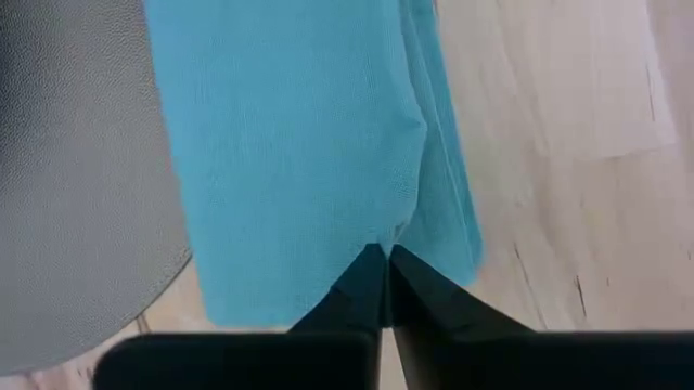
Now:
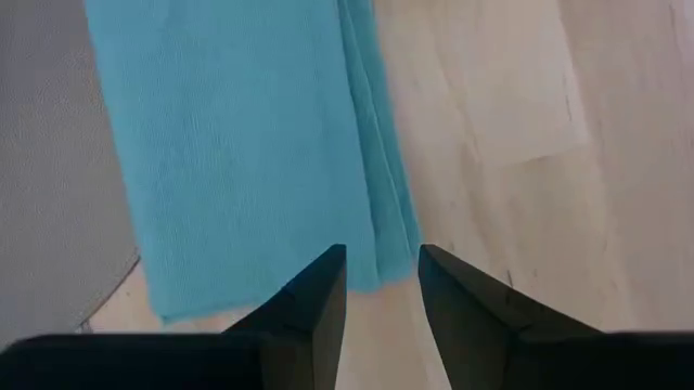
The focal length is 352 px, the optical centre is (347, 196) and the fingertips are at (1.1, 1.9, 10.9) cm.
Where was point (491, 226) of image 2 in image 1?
[561, 230]
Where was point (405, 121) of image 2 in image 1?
[468, 119]
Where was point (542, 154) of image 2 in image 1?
[623, 152]
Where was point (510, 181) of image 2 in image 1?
[584, 181]
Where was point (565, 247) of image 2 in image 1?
[645, 254]
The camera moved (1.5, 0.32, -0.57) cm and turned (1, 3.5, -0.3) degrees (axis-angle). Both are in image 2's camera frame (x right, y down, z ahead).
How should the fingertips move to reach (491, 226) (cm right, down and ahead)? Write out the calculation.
Match in image 1: (561, 230)
Lens distortion: small
Without the rotation = (561, 230) rotated by (-1, -3.5, 0.3) degrees = (533, 236)
Parallax in x = 533 - 491 = 42 px
Pixels from centre = 533 - 347 = 186 px
Depth = (focal length · move right - pixels from centre · move ahead) / parallax = (352 · 1.5 - 186 · (-0.57)) / 42 = (528 - (-106.02)) / 42 = 634.02 / 42 = 15.1 cm
Right of the camera = (x - centre x) · depth / focal length = (491 - 347) · 15.1 / 352 = 6.2 cm
Down from the camera = (y - centre y) · depth / focal length = (226 - 196) · 15.1 / 352 = 1.3 cm
Offset = (right, down, depth) - fingertips = (6.2, 1.3, 15.1) - (1.1, 1.9, 10.9) = (5.1, -0.6, 4.2) cm
Between the fingers? no
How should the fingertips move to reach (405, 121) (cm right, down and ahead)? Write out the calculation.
Match in image 1: (468, 119)
Lens distortion: small
Without the rotation = (468, 119) rotated by (-1, -3.5, 0.3) degrees = (444, 127)
Parallax in x = 444 - 405 = 39 px
Pixels from centre = 444 - 347 = 97 px
Depth = (focal length · move right - pixels from centre · move ahead) / parallax = (352 · 1.5 - 97 · (-0.57)) / 39 = (528 - (-55.29)) / 39 = 583.29 / 39 = 15.0 cm
Right of the camera = (x - centre x) · depth / focal length = (405 - 347) · 15.0 / 352 = 2.5 cm
Down from the camera = (y - centre y) · depth / focal length = (121 - 196) · 15.0 / 352 = -3.2 cm
Offset = (right, down, depth) - fingertips = (2.5, -3.2, 15.0) - (1.1, 1.9, 10.9) = (1.4, -5.1, 4.1) cm
Between the fingers? no
